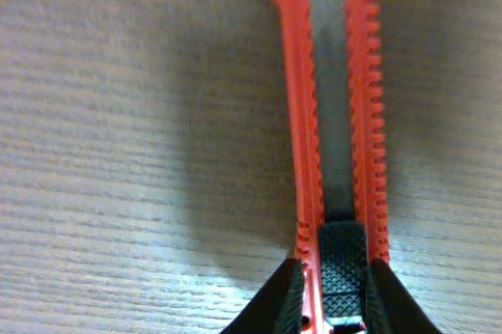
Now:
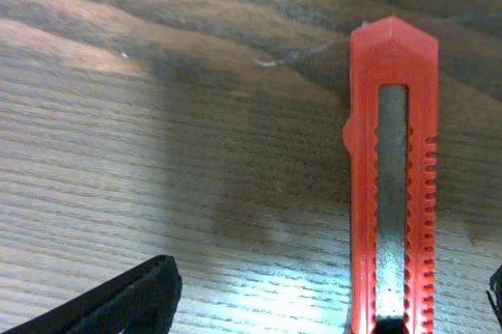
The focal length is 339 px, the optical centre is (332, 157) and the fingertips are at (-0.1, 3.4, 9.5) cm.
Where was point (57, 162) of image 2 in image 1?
out of view
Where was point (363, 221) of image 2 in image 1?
[299, 84]
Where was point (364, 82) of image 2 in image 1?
out of view
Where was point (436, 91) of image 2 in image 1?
out of view
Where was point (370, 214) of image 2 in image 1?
[307, 75]
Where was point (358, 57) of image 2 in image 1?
out of view
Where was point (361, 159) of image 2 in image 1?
[292, 8]
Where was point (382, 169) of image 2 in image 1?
[317, 23]
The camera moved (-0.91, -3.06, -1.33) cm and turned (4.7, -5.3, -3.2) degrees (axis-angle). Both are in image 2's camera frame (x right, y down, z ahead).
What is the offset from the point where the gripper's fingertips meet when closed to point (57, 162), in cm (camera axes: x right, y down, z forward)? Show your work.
Same point in image 1: out of view, so can't triangulate
Depth ≈ 11.1 cm
Right of the camera = (x - centre x) * depth / focal length = (57 - 332) * 11.1 / 339 = -9.0 cm
Down from the camera = (y - centre y) * depth / focal length = (162 - 157) * 11.1 / 339 = 0.2 cm
Offset = (right, down, depth) - fingertips = (-9.0, 0.2, 11.1) - (-0.1, 3.4, 9.5) = (-8.9, -3.2, 1.6) cm
Between the fingers? no
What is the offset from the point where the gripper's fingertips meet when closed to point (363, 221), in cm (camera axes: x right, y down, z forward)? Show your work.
Same point in image 1: (299, 84)
Lens distortion: small
Without the rotation = (299, 84) rotated by (-4.7, 5.3, 3.2) degrees = (334, 112)
Shift in y = 112 - 221 = -109 px
Pixels from centre = 112 - 157 = -45 px
Depth = (focal length * move down - pixels from centre * move ahead) / shift = (339 * (-3.06) - (-45) * (-1.33)) / (-109) = (-1037.34 - 59.85) / (-109) = -1097.19 / (-109) = 10.1 cm
Right of the camera = (x - centre x) * depth / focal length = (363 - 332) * 10.1 / 339 = 0.9 cm
Down from the camera = (y - centre y) * depth / focal length = (221 - 157) * 10.1 / 339 = 1.9 cm
Offset = (right, down, depth) - fingertips = (0.9, 1.9, 10.1) - (-0.1, 3.4, 9.5) = (1.0, -1.5, 0.6) cm
Between the fingers? maybe
